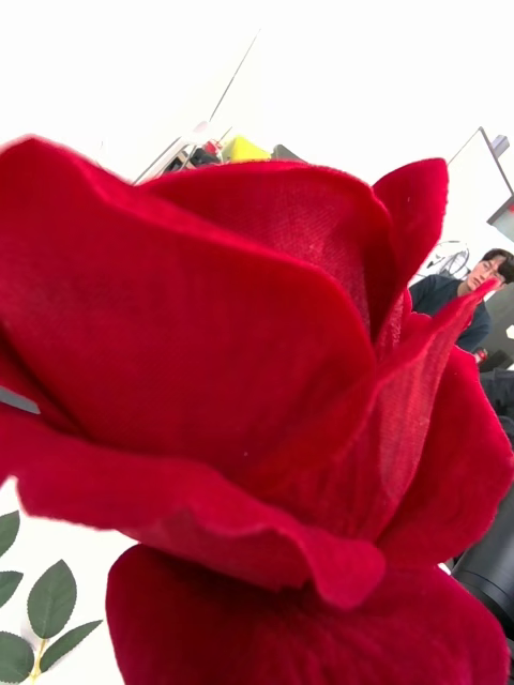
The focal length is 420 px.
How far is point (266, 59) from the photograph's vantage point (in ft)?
6.504

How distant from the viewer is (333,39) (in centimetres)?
213.5

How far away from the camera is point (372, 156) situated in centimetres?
295.9

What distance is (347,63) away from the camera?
2289 mm

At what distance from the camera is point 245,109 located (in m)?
2.103

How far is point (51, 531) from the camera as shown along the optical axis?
460 mm

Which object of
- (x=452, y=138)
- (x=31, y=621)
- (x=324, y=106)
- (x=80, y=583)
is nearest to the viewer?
(x=31, y=621)

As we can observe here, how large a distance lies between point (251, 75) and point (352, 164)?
1.139 metres

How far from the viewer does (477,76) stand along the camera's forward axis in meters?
3.034

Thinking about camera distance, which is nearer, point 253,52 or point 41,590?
point 41,590

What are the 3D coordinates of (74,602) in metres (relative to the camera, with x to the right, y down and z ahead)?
(-0.177, 0.255, 0.407)

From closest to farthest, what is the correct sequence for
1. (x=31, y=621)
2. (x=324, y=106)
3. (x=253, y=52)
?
(x=31, y=621) < (x=253, y=52) < (x=324, y=106)

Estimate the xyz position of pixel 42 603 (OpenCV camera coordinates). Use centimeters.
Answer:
(-20.4, 25.1, 39.9)

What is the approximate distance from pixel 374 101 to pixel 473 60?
3.090 ft

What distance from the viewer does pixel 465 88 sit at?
9.966 ft

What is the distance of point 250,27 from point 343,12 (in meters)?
0.581

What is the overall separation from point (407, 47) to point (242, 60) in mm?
1201

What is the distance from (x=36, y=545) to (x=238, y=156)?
2.127 metres

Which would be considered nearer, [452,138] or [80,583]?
[80,583]

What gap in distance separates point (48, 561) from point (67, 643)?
0.272ft

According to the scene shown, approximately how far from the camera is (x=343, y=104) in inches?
97.32

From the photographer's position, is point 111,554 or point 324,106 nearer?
point 111,554

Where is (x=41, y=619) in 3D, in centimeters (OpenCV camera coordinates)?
(-20.0, 25.9, 38.9)
